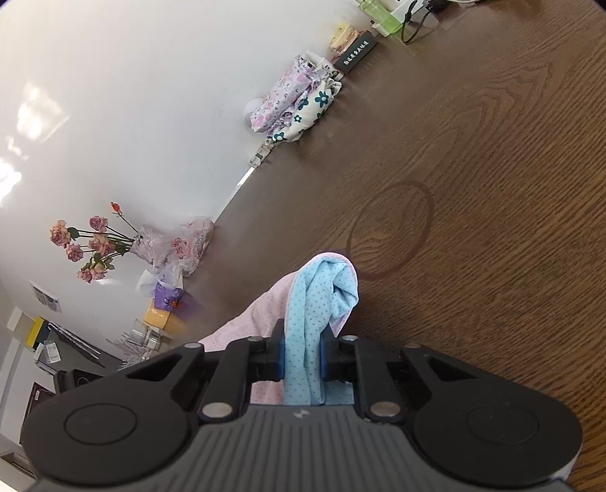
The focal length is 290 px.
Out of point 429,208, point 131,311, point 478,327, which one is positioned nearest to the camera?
point 478,327

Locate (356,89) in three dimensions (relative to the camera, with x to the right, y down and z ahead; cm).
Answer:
(8.6, -25.1, 40.7)

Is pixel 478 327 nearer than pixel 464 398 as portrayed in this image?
No

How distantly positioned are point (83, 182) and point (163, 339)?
27.99 inches

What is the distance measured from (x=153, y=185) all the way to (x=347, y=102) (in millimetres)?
767

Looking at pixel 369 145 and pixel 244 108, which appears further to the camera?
pixel 244 108

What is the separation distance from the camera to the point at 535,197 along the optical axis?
0.101 m

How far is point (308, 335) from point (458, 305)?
0.070m

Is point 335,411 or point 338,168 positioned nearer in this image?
point 335,411

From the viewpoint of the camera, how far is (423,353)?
0.259 feet

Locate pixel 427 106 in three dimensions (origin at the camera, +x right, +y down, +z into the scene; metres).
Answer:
(0.109, -0.124, 0.216)

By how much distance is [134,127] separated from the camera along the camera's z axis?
2.408ft

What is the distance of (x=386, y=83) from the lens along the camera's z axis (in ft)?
1.048

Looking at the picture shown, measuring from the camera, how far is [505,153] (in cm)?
12.6

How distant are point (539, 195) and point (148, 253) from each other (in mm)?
1128

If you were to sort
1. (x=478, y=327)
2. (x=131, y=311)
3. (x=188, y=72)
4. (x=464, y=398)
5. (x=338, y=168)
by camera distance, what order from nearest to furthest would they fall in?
(x=464, y=398)
(x=478, y=327)
(x=338, y=168)
(x=188, y=72)
(x=131, y=311)

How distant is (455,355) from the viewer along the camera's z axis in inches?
4.11

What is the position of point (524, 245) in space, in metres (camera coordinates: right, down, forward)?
(0.097, -0.001, 0.098)

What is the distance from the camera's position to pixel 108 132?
738mm

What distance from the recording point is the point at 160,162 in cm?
83.0

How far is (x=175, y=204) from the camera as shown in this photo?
3.117ft

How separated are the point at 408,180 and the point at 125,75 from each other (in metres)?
0.848

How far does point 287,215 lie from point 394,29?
0.426 metres
